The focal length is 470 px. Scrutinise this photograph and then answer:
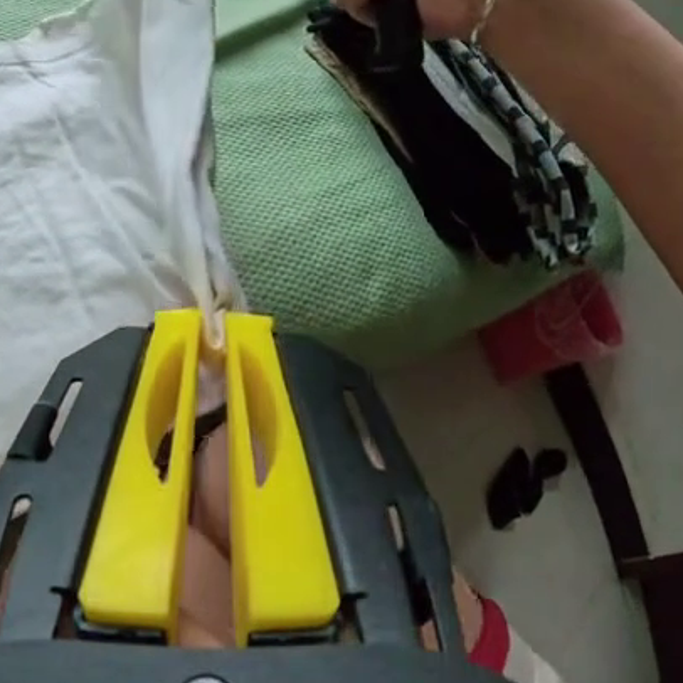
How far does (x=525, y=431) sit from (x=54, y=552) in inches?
55.78

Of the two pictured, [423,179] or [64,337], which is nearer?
[64,337]

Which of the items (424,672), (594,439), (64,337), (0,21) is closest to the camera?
(424,672)

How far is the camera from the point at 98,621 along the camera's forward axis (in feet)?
0.185

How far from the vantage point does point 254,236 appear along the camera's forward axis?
1.234 ft

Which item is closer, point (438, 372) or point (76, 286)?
point (76, 286)

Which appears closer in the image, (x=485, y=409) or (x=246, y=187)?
(x=246, y=187)

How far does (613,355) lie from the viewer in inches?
51.64

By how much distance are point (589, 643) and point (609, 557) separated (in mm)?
291

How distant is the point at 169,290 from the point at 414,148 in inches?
13.15

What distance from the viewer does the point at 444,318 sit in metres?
0.541

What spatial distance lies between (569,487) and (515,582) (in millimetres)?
382

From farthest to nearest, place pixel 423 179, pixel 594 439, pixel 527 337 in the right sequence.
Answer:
pixel 594 439 > pixel 527 337 > pixel 423 179

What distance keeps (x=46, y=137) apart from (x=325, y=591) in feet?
1.224

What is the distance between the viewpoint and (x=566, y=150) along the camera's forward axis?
1.315 ft

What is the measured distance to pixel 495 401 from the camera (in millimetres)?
1291

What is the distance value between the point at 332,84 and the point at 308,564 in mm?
566

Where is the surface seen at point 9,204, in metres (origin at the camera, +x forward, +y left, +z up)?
(0.267, 0.227, 0.099)

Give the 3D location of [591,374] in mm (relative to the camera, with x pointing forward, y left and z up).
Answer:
(1372, -766, -95)

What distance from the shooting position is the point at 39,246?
0.273m

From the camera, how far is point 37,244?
273 millimetres

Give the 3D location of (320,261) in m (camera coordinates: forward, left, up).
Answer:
(0.412, 0.017, 0.069)

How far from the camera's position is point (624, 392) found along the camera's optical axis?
4.315 ft
